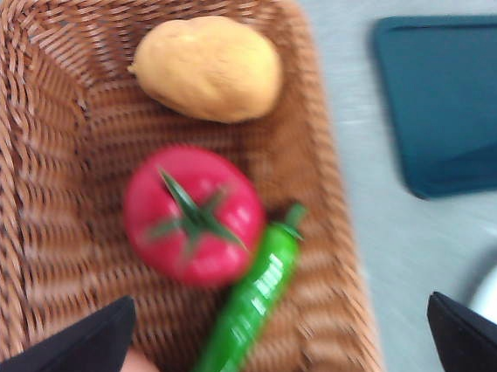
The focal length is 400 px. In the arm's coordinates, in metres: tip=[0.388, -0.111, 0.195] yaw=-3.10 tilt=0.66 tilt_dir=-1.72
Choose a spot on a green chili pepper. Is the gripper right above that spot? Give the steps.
Green chili pepper: at (246, 319)
Where the gripper would land: (254, 316)
Gap right in the image ≈ -0.005 m
Gap up in the image ≈ -0.001 m
Image right, in the arm's axes = (cos(yaw), sin(yaw)) = (cos(-3.10), sin(-3.10)) = (-0.999, -0.042)
Image up, in the arm's axes = (-sin(yaw), cos(yaw)) = (0.042, -0.999)
Move = gap right · image right + gap up · image up = -0.005 · (-0.999, -0.042) + (-0.001) · (0.042, -0.999) = (0.005, 0.001) m
Goal = tip + move = (0.388, -0.111) + (0.005, 0.001) = (0.393, -0.110) m
Distance to move = √(0.005² + 0.001²) = 0.005 m
Lined up (within 0.02 m)? 0.005 < 0.02, so yes
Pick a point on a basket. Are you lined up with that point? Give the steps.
Basket: at (58, 167)
Where the gripper would land: (254, 316)
Gap right in the image ≈ -0.125 m
Gap up in the image ≈ 0.092 m
Image right, in the arm's axes = (cos(yaw), sin(yaw)) = (cos(-3.10), sin(-3.10)) = (-0.999, -0.042)
Image up, in the arm's axes = (-sin(yaw), cos(yaw)) = (0.042, -0.999)
Move = gap right · image right + gap up · image up = -0.125 · (-0.999, -0.042) + 0.092 · (0.042, -0.999) = (0.129, -0.087) m
Goal = tip + move = (0.388, -0.111) + (0.129, -0.087) = (0.517, -0.198) m
Distance to move = √(0.129² + (-0.087)²) = 0.156 m
Lined up (within 0.02 m)? 0.156 ≥ 0.02, so no
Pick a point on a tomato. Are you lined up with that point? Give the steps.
Tomato: at (194, 216)
Where the gripper would land: (254, 316)
Gap right in the image ≈ -0.037 m
Gap up in the image ≈ 0.052 m
Image right, in the arm's axes = (cos(yaw), sin(yaw)) = (cos(-3.10), sin(-3.10)) = (-0.999, -0.042)
Image up, in the arm's axes = (-sin(yaw), cos(yaw)) = (0.042, -0.999)
Move = gap right · image right + gap up · image up = -0.037 · (-0.999, -0.042) + 0.052 · (0.042, -0.999) = (0.039, -0.050) m
Goal = tip + move = (0.388, -0.111) + (0.039, -0.050) = (0.427, -0.161) m
Distance to move = √(0.039² + (-0.050)²) = 0.063 m
Lined up (within 0.02 m)? 0.063 ≥ 0.02, so no
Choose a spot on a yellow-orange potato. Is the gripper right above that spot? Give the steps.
Yellow-orange potato: at (209, 66)
Where the gripper would land: (254, 316)
Gap right in the image ≈ -0.034 m
Gap up in the image ≈ 0.147 m
Image right, in the arm's axes = (cos(yaw), sin(yaw)) = (cos(-3.10), sin(-3.10)) = (-0.999, -0.042)
Image up, in the arm's axes = (-sin(yaw), cos(yaw)) = (0.042, -0.999)
Move = gap right · image right + gap up · image up = -0.034 · (-0.999, -0.042) + 0.147 · (0.042, -0.999) = (0.040, -0.145) m
Goal = tip + move = (0.388, -0.111) + (0.040, -0.145) = (0.428, -0.256) m
Distance to move = √(0.040² + (-0.145)²) = 0.150 m
Lined up (within 0.02 m)? 0.150 ≥ 0.02, so no
